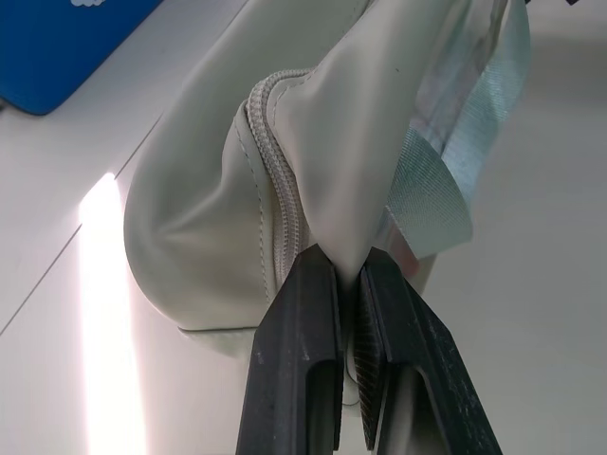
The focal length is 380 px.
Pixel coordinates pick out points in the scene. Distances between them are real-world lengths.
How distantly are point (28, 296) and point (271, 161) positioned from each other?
0.27m

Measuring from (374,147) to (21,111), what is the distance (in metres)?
0.45

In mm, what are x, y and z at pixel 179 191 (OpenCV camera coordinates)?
(-36, -11, 107)

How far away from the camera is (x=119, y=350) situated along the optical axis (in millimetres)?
231

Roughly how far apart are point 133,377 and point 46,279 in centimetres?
11.4

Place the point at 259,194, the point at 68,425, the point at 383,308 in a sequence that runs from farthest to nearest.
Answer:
1. the point at 68,425
2. the point at 259,194
3. the point at 383,308

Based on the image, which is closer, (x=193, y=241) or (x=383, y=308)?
(x=383, y=308)

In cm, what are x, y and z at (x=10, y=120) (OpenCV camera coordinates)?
(-30.1, -11.1, 37.9)

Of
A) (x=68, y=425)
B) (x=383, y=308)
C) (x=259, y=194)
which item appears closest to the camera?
(x=383, y=308)

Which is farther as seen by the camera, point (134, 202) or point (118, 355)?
point (118, 355)

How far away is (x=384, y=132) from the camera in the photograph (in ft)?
0.26

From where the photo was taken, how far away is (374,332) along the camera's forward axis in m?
0.07

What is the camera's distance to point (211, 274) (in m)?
0.11

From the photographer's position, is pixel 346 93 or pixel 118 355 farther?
pixel 118 355

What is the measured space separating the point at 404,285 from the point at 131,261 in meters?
0.08

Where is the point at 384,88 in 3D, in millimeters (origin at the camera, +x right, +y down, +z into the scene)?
(18, -31, 82)

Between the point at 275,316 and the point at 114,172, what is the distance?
29.6 centimetres

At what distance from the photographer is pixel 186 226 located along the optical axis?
105 mm

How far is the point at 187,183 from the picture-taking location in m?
0.11

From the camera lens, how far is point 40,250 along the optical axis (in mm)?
287

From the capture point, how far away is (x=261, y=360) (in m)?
0.06

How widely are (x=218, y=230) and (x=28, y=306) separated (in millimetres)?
240

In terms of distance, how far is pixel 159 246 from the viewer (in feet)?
0.35
